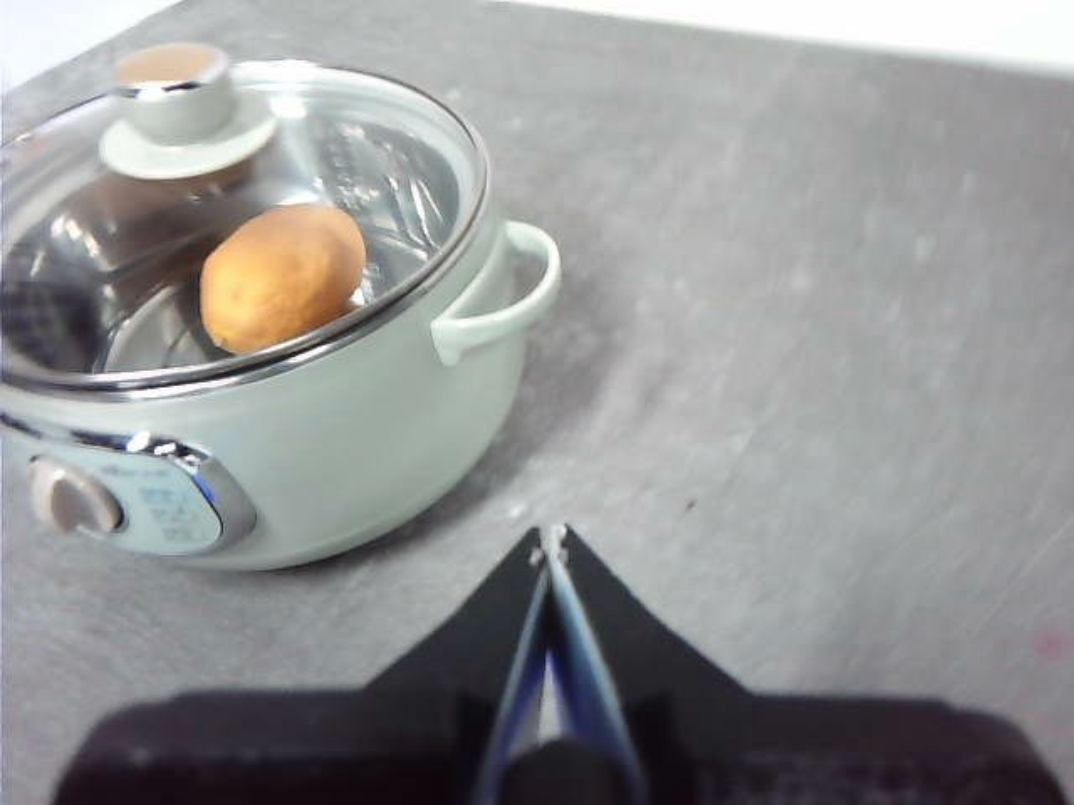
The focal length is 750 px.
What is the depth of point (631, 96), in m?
0.652
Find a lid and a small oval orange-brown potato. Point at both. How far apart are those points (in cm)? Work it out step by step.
Lid: at (121, 193), depth ~ 37.9 cm
Small oval orange-brown potato: at (281, 277), depth ~ 36.1 cm
Difference across the image ~ 9.6 cm
Depth difference = 37.9 - 36.1 = 1.8 cm
Straight-line distance = sqrt(difference across the image**2 + depth difference**2) = sqrt(9.6**2 + 1.8**2) = 9.8 cm
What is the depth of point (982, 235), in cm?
49.1
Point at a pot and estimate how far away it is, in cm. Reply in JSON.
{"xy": [158, 443], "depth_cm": 27.1}
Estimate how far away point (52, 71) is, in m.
0.772
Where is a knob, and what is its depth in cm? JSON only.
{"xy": [69, 498], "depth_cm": 28.5}
